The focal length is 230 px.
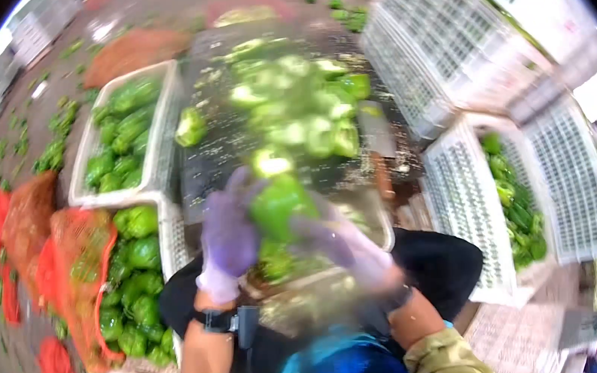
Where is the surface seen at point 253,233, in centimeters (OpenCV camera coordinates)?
(-6.7, 6.9, 33.1)

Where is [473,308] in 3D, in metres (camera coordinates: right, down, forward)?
(0.827, 0.536, 0.734)

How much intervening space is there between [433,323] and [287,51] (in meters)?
0.77

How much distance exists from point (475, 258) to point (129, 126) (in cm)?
99.1

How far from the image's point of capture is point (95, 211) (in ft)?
1.56

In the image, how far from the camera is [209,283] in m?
0.28

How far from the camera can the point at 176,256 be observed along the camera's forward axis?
1.716 ft

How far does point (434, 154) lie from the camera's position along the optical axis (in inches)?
23.84

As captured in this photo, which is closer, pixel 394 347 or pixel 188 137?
pixel 394 347

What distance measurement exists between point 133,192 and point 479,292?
3.165ft

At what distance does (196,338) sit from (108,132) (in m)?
0.70

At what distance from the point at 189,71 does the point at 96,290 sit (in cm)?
83.0

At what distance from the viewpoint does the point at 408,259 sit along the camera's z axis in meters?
0.54

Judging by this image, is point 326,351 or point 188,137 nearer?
point 326,351

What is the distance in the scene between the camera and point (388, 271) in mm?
269

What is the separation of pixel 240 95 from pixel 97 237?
1.693ft

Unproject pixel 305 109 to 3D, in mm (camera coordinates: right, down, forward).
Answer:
(16, -182, 530)

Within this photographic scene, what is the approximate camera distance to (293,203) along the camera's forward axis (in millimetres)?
291

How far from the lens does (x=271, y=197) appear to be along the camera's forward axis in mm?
297

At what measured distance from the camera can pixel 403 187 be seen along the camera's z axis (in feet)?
2.51
